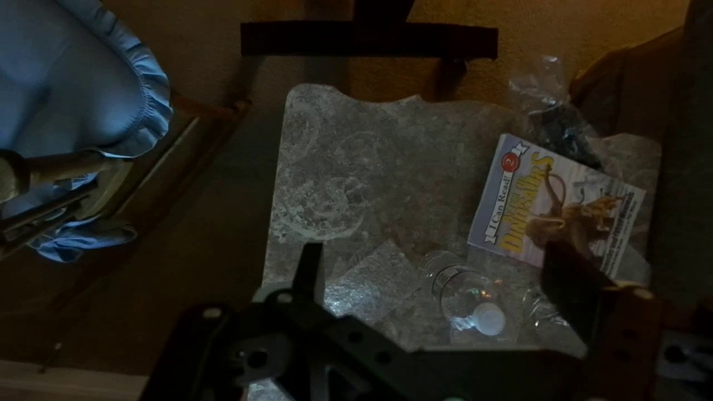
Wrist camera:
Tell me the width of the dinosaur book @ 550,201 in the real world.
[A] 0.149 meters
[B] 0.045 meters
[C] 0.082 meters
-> [A] 0.149 meters
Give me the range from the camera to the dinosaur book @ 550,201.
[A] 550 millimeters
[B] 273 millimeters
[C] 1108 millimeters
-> [A] 550 millimeters
